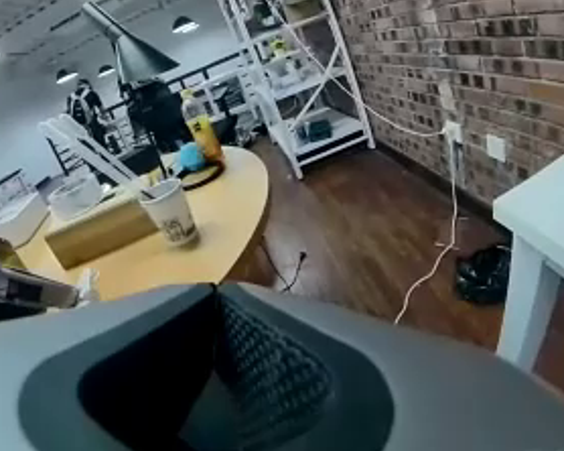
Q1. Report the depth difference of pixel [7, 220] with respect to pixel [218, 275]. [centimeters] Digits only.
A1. 22.8

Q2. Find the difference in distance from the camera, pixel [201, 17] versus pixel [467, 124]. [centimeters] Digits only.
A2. 234.0

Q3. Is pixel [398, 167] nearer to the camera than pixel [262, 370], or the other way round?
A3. pixel [262, 370]

